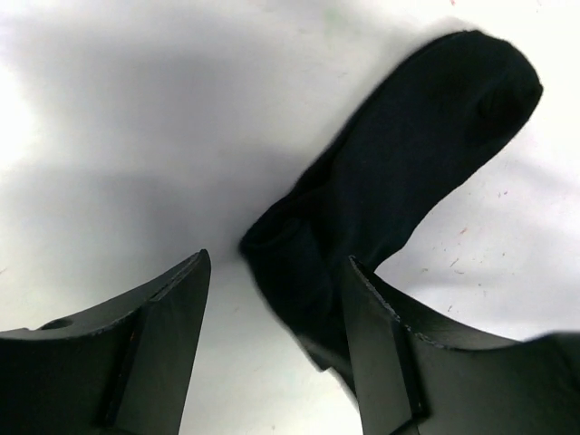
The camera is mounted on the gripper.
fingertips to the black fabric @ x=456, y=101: 4.9 in
